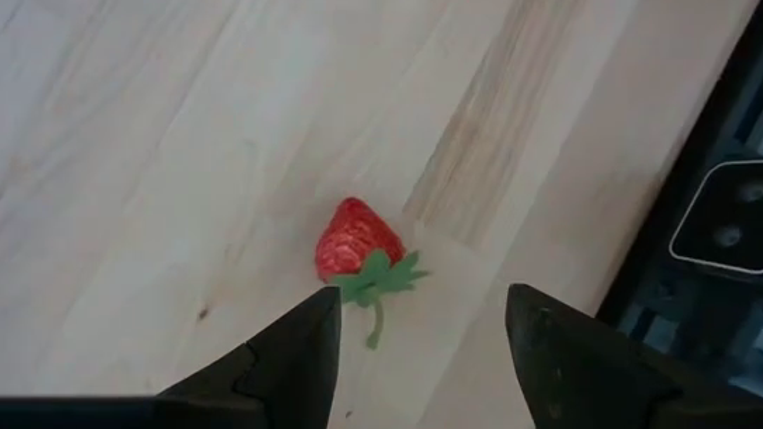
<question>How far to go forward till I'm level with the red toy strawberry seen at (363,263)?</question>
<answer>Around 3.1 centimeters forward.</answer>
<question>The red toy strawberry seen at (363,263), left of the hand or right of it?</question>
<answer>The red toy strawberry seen at (363,263)? left.</answer>
